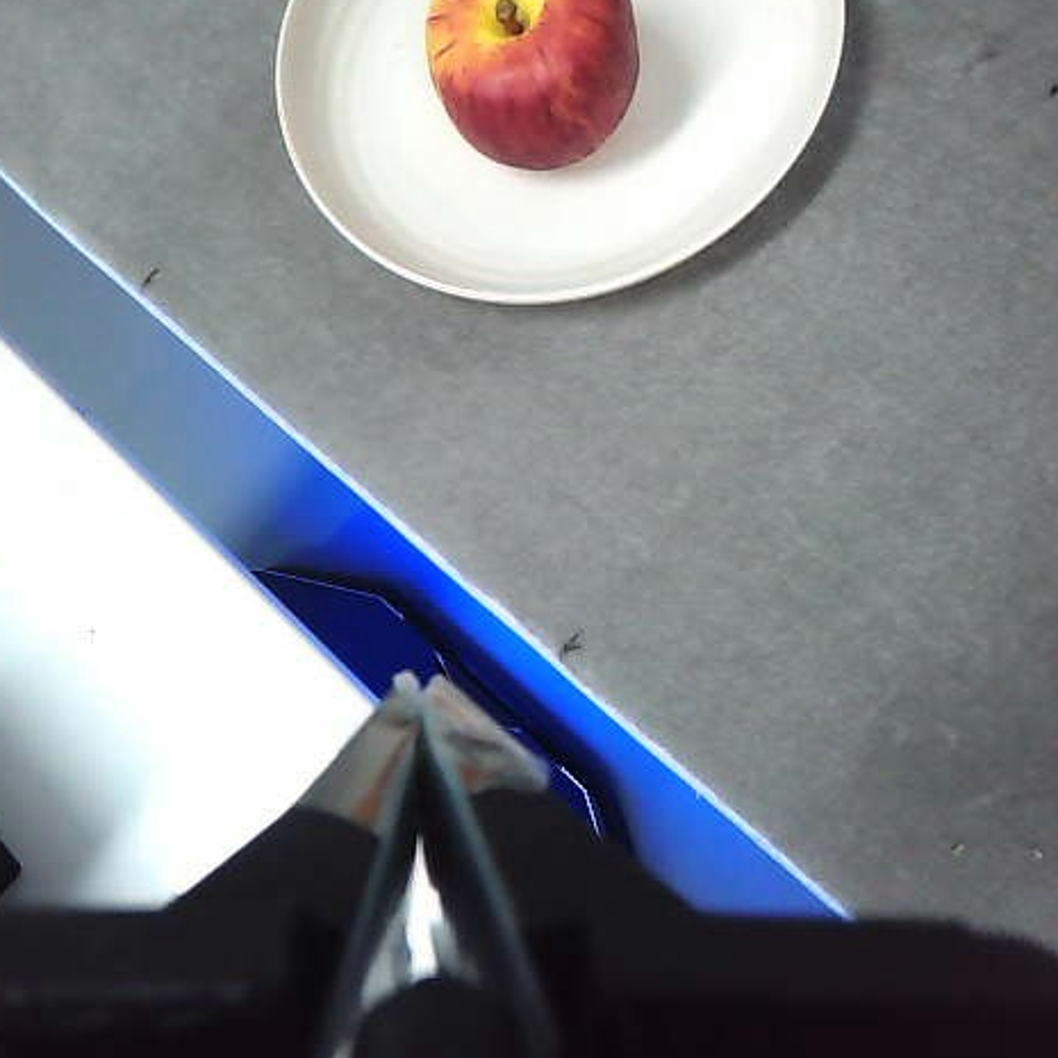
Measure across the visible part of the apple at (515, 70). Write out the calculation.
Real span ≈ 6.7 cm
Edges: (431, 70), (638, 70)
Span in the image = 638 − 431 = 207 px
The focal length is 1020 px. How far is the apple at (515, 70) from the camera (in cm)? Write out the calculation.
Depth = focal length × real span / span in the image = 1020 × 6.7 / 207 = 33.0 cm
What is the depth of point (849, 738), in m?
0.317
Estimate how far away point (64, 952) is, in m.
0.055
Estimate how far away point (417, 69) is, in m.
0.399
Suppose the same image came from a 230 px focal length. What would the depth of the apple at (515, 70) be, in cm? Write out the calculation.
Depth = focal length × real span / span in the image = 230 × 6.7 / 207 = 7.4 cm
